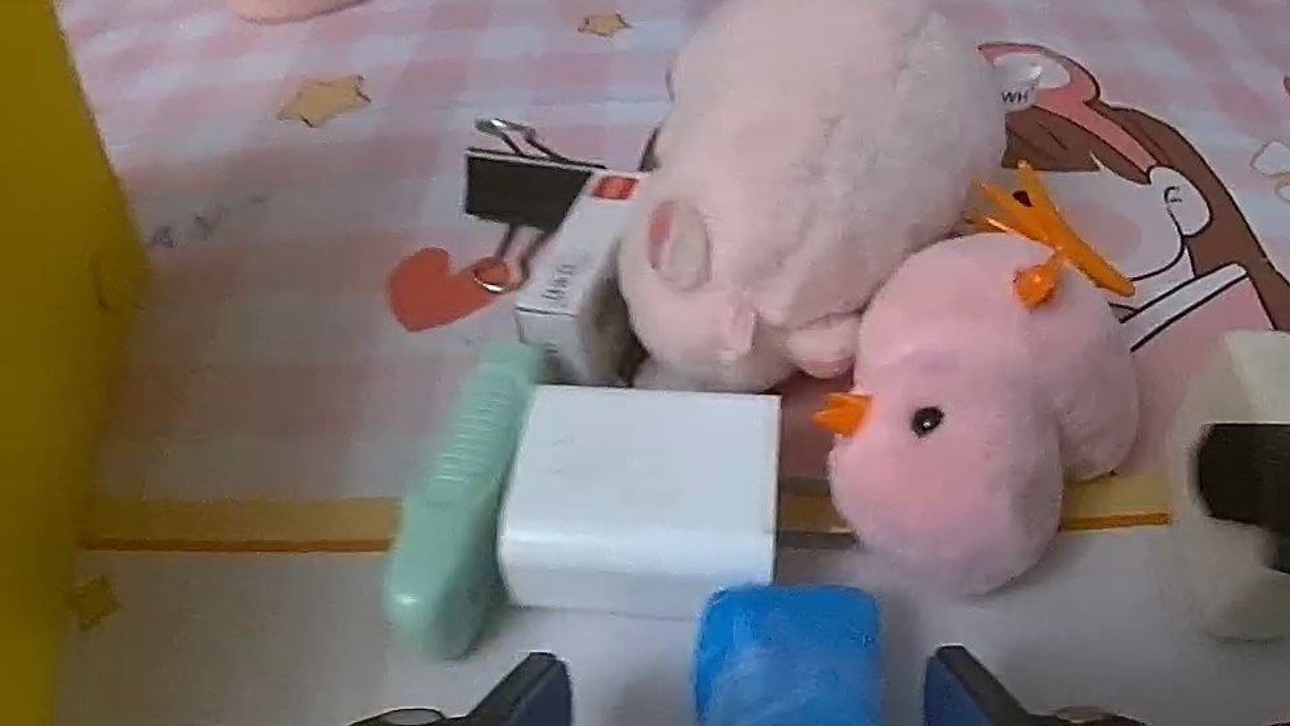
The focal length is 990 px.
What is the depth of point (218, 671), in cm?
18.1
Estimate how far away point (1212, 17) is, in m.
0.41
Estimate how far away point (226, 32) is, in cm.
36.8
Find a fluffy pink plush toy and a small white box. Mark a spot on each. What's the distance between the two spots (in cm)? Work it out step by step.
Fluffy pink plush toy: pixel (829, 132), depth ~ 19.6 cm
Small white box: pixel (637, 502), depth ~ 18.2 cm
Gap across the image ~ 8.3 cm
Depth gap = 19.6 - 18.2 = 1.4 cm
Straight-line distance = sqrt(gap across the image**2 + depth gap**2) = sqrt(8.3**2 + 1.4**2) = 8.4 cm
